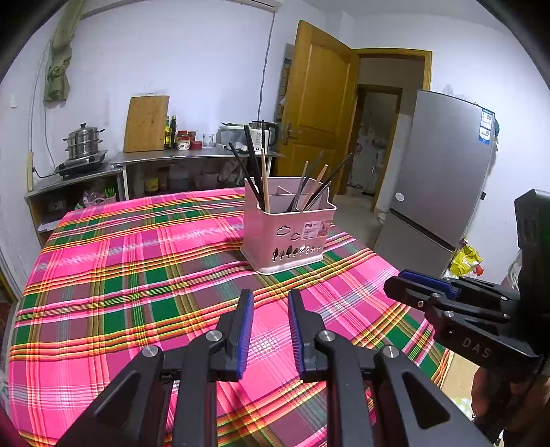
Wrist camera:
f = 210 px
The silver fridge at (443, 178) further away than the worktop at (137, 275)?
Yes.
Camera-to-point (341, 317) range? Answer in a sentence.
Its depth is about 11.5 inches.
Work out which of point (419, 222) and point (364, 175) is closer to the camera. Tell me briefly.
Looks like point (419, 222).
